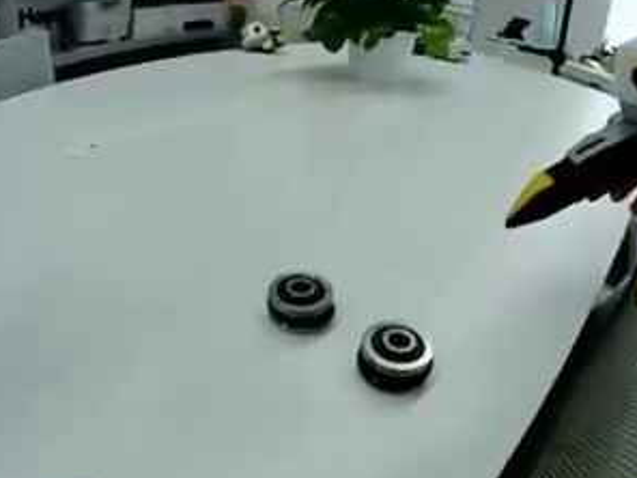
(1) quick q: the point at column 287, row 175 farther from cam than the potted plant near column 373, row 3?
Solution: No
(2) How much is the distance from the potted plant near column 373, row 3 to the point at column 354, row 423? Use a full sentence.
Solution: The distance of the potted plant near column 373, row 3 from the point at column 354, row 423 is about 87 cm.
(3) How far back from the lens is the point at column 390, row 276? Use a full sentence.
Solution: The image puts the point at column 390, row 276 at a depth of 34 cm.
